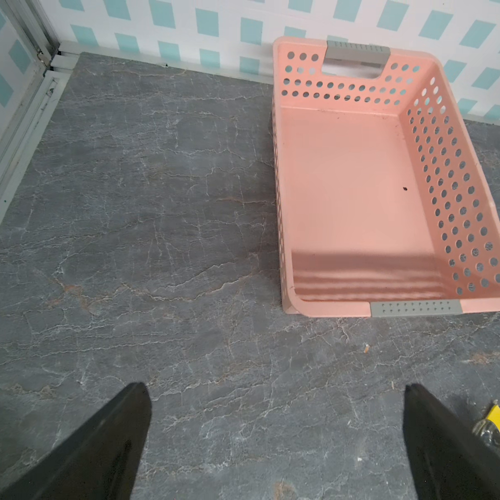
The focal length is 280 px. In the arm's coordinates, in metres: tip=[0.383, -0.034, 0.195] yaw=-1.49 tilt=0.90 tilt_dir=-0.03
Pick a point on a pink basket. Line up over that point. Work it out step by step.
Pink basket: at (358, 195)
Going straight down, the gripper lands at: (245, 387)
Gap right in the image ~ 0.135 m
Gap up in the image ~ 0.204 m
Image right, in the arm's axes = (cos(yaw), sin(yaw)) = (cos(-1.49), sin(-1.49)) = (0.081, -0.997)
Image up, in the arm's axes = (-sin(yaw), cos(yaw)) = (0.997, 0.081)
Move = gap right * image right + gap up * image up = 0.135 * (0.081, -0.997) + 0.204 * (0.997, 0.081) = (0.214, -0.118) m
New position = tip + move = (0.383, -0.034) + (0.214, -0.118) = (0.597, -0.152) m
Length of the move = sqrt(0.214**2 + (-0.118)**2) = 0.244 m
Lined up already (within 0.02 m)? 0.244 >= 0.02, so no
